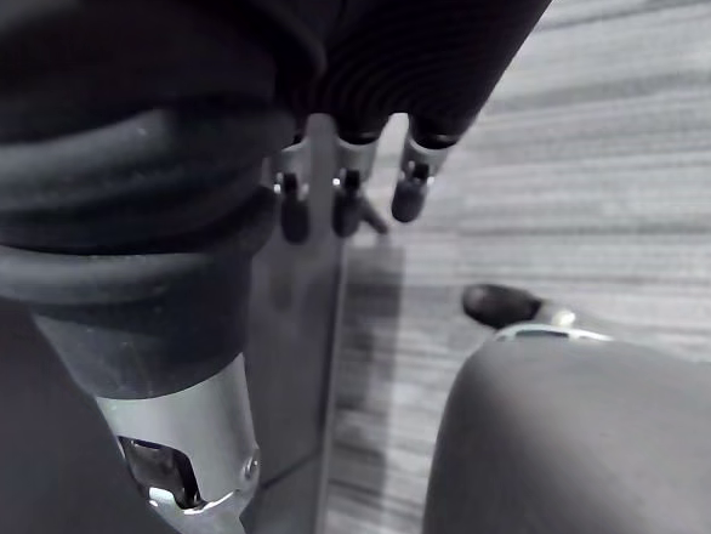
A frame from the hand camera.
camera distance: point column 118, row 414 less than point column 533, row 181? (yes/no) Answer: yes
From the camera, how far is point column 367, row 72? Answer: 0.081 meters
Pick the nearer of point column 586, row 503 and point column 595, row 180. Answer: point column 586, row 503
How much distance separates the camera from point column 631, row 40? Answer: 0.551 meters
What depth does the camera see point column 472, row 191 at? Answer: 0.624 meters
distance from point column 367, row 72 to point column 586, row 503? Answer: 0.131 meters
